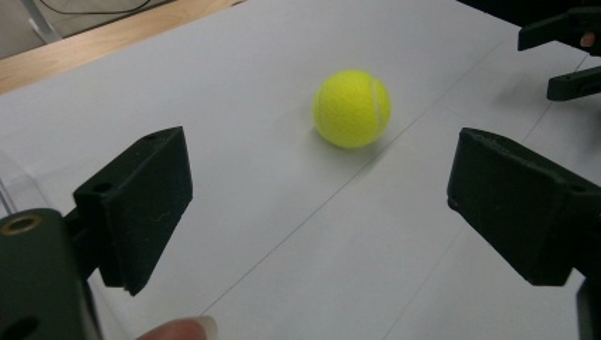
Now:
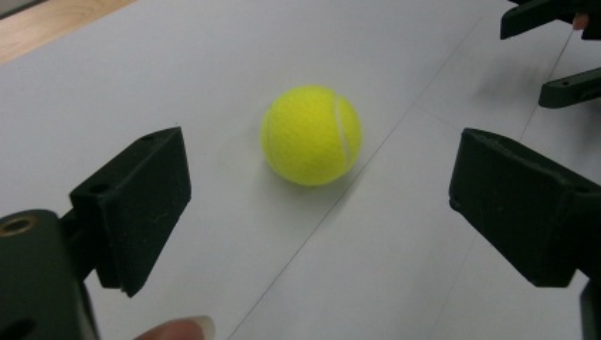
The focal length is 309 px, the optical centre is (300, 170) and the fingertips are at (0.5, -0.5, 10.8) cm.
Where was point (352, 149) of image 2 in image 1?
[383, 117]
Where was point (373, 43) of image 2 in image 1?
[406, 53]
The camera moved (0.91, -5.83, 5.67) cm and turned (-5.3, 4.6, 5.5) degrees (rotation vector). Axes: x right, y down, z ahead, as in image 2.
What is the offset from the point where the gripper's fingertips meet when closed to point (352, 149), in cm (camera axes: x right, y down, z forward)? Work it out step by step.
Match in image 1: (383, 117)
Lens distortion: small
Corrected for the turn = (383, 117) rotated by (5.3, -4.6, -5.5) degrees = (352, 82)
Disparity in y = 82 - 149 = -67 px
Pixels from centre = 82 - 170 = -88 px
Depth = (focal length * move down - pixels from centre * move ahead) / disparity = (309 * (-5.83) - (-88) * 5.67) / (-67) = (-1801.47 - (-498.96)) / (-67) = -1302.51 / (-67) = 19.4 cm
Right of the camera = (x - centre x) * depth / focal length = (352 - 300) * 19.4 / 309 = 3.3 cm
Down from the camera = (y - centre y) * depth / focal length = (149 - 170) * 19.4 / 309 = -1.3 cm
From the fingertips = (right, down, depth) - fingertips = (3.3, -1.3, 19.4) - (0.5, -0.5, 10.8) = (2.8, -0.8, 8.6) cm
Between the fingers? no
